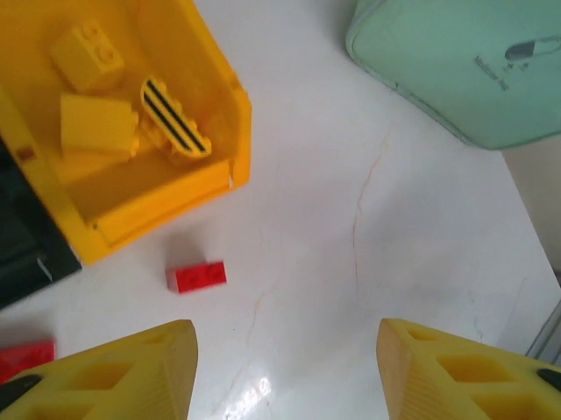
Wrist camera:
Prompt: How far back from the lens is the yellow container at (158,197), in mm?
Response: ~207 mm

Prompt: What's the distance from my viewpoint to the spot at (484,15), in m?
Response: ~0.276 m

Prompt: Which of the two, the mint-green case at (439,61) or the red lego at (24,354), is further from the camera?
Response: the mint-green case

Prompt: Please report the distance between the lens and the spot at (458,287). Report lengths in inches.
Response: ~15.4 in

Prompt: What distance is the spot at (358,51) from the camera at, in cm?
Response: ~34.2 cm

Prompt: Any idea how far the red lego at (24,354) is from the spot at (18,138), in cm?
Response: ~11.7 cm

